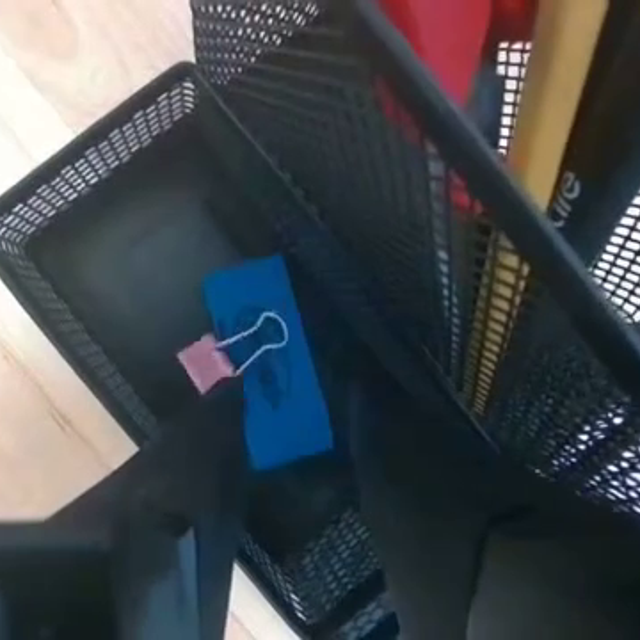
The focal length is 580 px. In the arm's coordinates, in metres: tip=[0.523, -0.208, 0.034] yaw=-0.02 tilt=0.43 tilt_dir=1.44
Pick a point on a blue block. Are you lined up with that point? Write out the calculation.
Blue block: pixel (272, 363)
Spot straight below the gripper: (282, 408)
Error right in the picture ~ -0.002 m
Error up in the picture ~ 0.011 m
Picture right, in the arm's axes = (cos(yaw), sin(yaw)) = (cos(-0.02), sin(-0.02)) = (1.000, -0.020)
Picture up, in the arm's axes = (-sin(yaw), cos(yaw)) = (0.020, 1.000)
Move = error right * picture right + error up * picture up = -0.002 * (1.000, -0.020) + 0.011 * (0.020, 1.000) = (-0.002, 0.011) m
New position = tip + move = (0.523, -0.208) + (-0.002, 0.011) = (0.521, -0.197) m
Distance to move = sqrt((-0.002)**2 + 0.011**2) = 0.011 m
Lined up (within 0.02 m)? 0.011 < 0.02, so yes
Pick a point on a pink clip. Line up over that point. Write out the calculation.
Pink clip: pixel (205, 363)
Spot straight below the gripper: (282, 408)
Error right in the picture ~ -0.018 m
Error up in the picture ~ 0.011 m
Picture right, in the arm's axes = (cos(yaw), sin(yaw)) = (cos(-0.02), sin(-0.02)) = (1.000, -0.020)
Picture up, in the arm's axes = (-sin(yaw), cos(yaw)) = (0.020, 1.000)
Move = error right * picture right + error up * picture up = -0.018 * (1.000, -0.020) + 0.011 * (0.020, 1.000) = (-0.018, 0.011) m
New position = tip + move = (0.523, -0.208) + (-0.018, 0.011) = (0.505, -0.197) m
Distance to move = sqrt((-0.018)**2 + 0.011**2) = 0.021 m
Lined up already (within 0.02 m)? 0.021 >= 0.02, so no
